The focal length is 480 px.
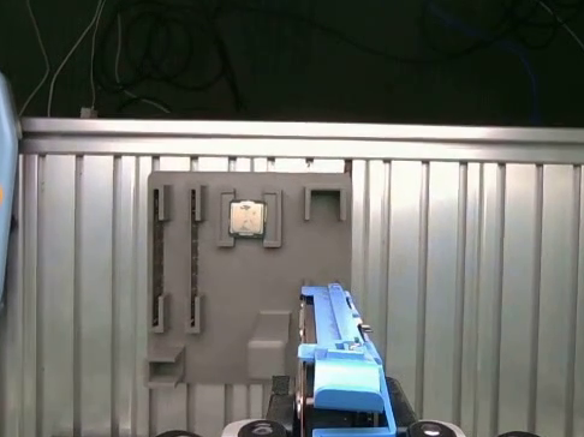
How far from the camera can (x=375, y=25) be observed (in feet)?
4.273

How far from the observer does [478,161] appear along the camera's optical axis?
19.06 inches

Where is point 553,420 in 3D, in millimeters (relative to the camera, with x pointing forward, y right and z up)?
(485, 274, -212)

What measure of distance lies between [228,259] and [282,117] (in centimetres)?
89.7

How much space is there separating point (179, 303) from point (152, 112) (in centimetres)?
96.8

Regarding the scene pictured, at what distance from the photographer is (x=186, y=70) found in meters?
1.323

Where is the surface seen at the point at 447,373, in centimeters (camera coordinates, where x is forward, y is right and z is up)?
(48.8, 16.2, -16.2)

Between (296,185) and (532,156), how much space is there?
0.246 m

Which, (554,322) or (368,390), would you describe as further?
(554,322)

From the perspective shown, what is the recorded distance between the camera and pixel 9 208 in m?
0.468

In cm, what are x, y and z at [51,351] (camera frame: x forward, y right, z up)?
(50.1, -25.1, -13.8)

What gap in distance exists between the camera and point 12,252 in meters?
0.497

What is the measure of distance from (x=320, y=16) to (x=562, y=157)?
0.985 meters

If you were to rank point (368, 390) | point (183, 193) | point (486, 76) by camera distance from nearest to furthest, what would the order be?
point (368, 390), point (183, 193), point (486, 76)

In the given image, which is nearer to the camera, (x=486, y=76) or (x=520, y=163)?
(x=520, y=163)

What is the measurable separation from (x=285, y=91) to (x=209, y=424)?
0.999m

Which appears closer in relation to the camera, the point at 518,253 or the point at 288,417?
the point at 288,417

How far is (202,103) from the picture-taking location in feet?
4.345

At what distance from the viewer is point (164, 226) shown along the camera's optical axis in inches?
18.97

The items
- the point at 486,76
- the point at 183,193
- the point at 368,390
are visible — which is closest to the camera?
the point at 368,390

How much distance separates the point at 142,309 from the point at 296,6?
3.512ft

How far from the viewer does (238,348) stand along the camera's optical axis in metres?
0.487

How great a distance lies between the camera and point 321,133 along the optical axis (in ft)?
1.596
